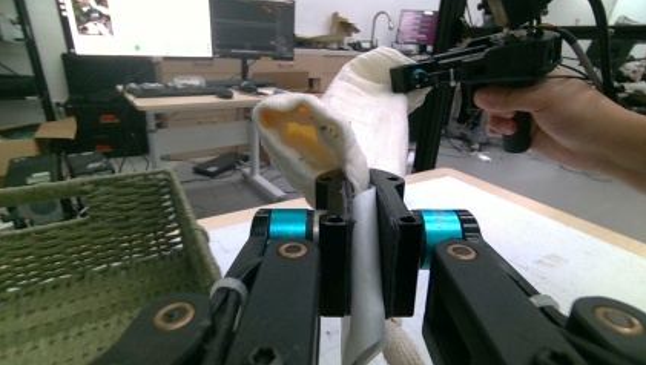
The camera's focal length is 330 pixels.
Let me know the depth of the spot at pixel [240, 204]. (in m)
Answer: 2.00 m.
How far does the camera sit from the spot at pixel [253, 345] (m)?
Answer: 0.05 m.
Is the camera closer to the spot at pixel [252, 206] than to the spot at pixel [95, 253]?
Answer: No.
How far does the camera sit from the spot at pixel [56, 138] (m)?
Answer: 2.09 m.
